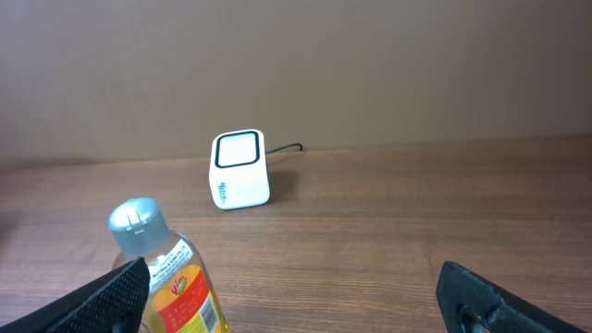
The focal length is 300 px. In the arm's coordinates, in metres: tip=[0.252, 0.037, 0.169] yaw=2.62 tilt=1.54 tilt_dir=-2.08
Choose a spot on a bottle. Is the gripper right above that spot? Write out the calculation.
Bottle: pixel (181, 310)
Going straight down, the gripper lands: below the image
Gap right in the image ≈ -0.088 m
Gap up in the image ≈ 0.066 m
Image right, in the arm's axes = (cos(yaw), sin(yaw)) = (cos(2.62), sin(2.62)) = (-0.867, 0.498)
Image up, in the arm's axes = (-sin(yaw), cos(yaw)) = (-0.498, -0.867)
Move = gap right × image right + gap up × image up = -0.088 × (-0.867, 0.498) + 0.066 × (-0.498, -0.867) = (0.043, -0.101) m
Target = tip + move = (0.252, 0.037) + (0.043, -0.101) = (0.295, -0.064) m
Distance to move = √(0.043² + (-0.101)²) = 0.110 m
Lined up (within 0.02 m)? 0.110 ≥ 0.02, so no
